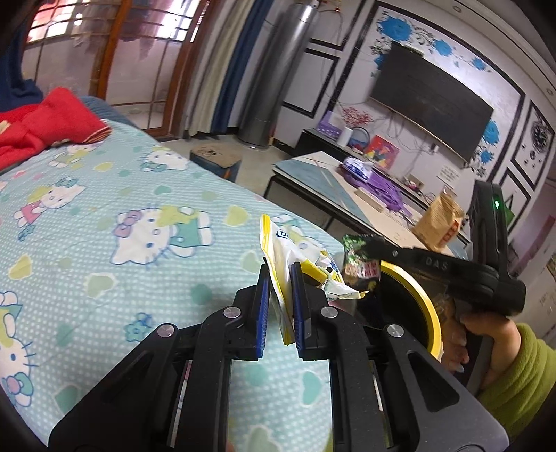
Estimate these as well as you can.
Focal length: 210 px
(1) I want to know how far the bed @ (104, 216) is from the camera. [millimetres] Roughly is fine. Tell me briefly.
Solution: Looks like 188 mm.
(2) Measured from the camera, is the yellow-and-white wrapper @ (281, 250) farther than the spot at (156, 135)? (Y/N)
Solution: N
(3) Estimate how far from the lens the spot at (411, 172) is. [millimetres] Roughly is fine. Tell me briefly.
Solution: Looks like 1866 mm.
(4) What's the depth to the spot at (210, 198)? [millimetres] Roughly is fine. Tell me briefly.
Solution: Somewhere near 286 mm.
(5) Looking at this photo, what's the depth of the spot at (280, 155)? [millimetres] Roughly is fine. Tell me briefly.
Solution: Looks like 2364 mm.
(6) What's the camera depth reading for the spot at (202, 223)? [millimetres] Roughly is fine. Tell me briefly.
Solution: Looks like 248 mm.
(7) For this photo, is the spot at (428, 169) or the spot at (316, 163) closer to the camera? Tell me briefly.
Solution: Closer: the spot at (316, 163)
